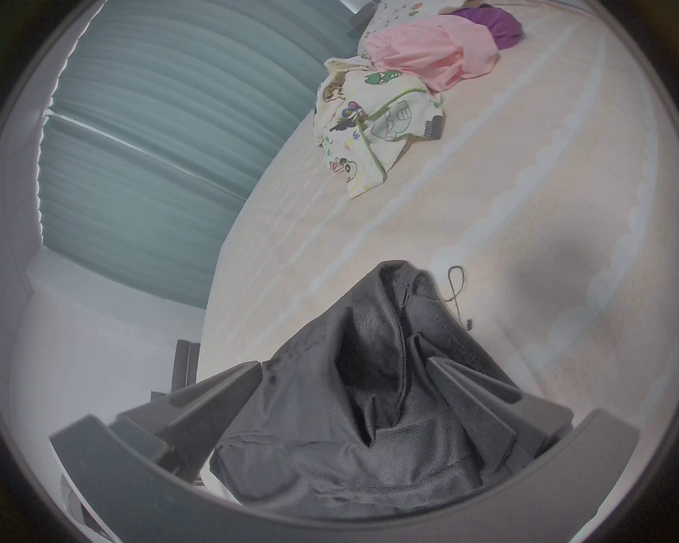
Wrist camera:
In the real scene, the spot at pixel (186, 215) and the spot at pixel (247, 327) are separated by 169.5 cm, point to point.
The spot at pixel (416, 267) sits 12.5 cm from the camera.
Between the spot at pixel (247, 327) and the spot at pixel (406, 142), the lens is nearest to the spot at pixel (406, 142).
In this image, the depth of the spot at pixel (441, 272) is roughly 11.1 cm.
